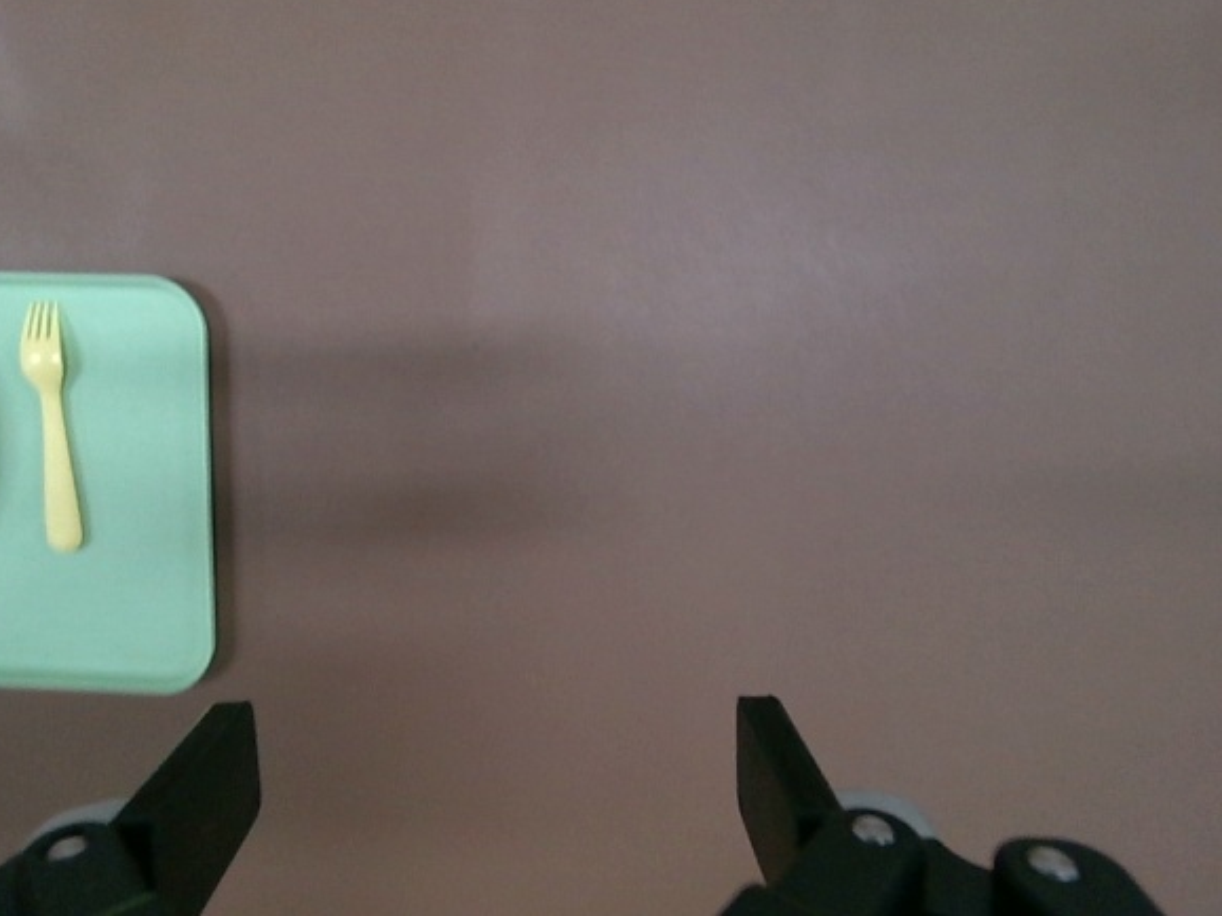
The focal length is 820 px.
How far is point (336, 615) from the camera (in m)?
0.524
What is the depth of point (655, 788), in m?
0.529
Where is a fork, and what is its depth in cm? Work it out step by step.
Location: (43, 336)
Edges: (36, 302), (62, 550)
Size in the image = sqrt((62 - 36)^2 + (550 - 302)^2) = 249 px
Actual size ≈ 15.8 cm
Depth = focal length * actual size / size in the image = 820 * 15.8 / 249 = 52.0 cm
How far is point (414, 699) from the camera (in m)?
0.529
